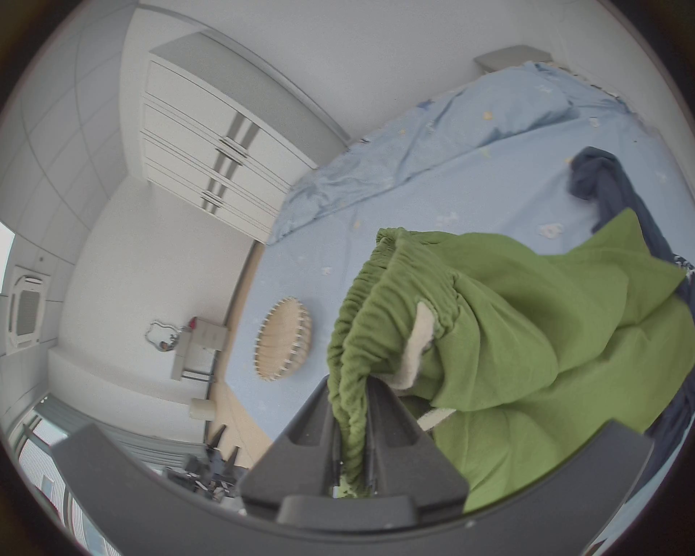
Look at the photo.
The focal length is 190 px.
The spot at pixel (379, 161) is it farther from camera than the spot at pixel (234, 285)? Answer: no
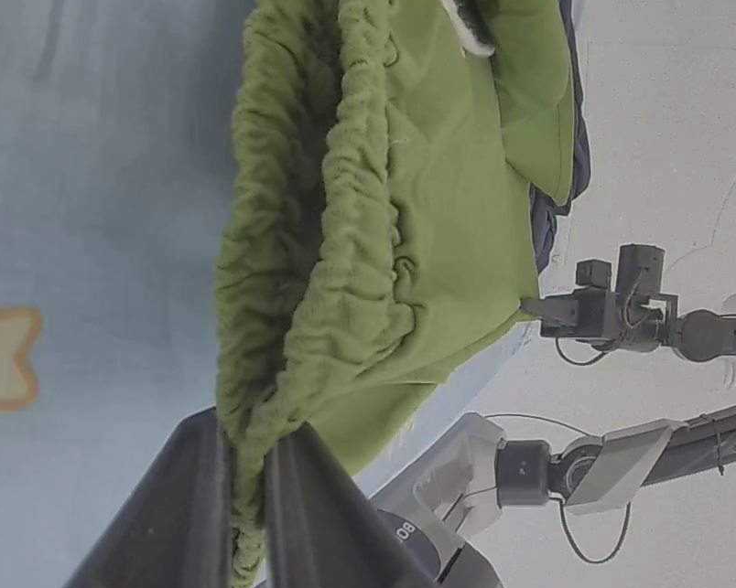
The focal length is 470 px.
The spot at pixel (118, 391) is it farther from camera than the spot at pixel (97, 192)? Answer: yes
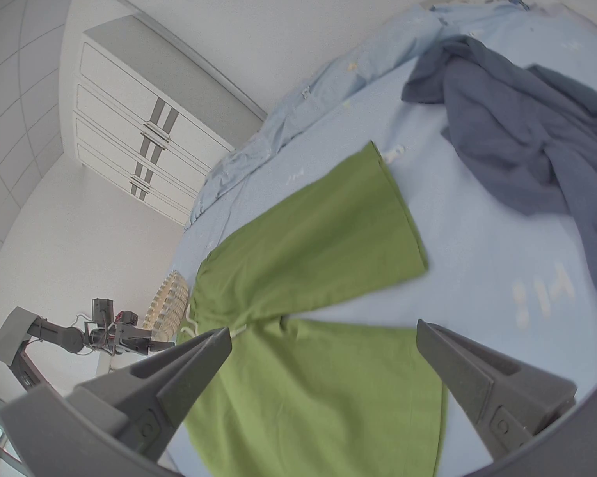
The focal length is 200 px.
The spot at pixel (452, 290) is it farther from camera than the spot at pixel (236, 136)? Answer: no
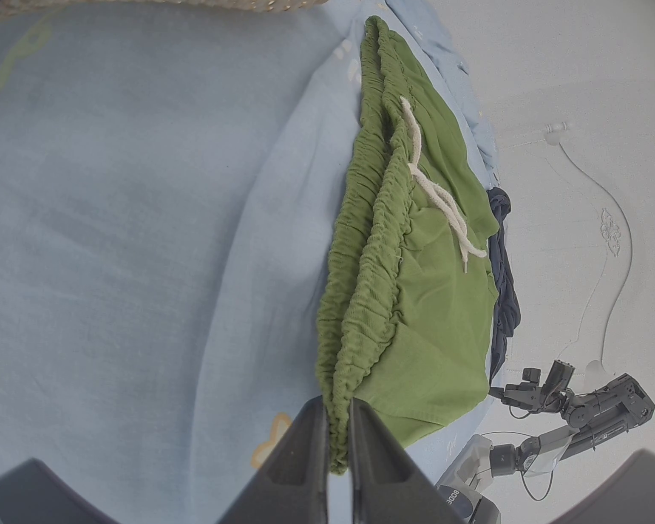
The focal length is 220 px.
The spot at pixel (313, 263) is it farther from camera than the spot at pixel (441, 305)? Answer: no
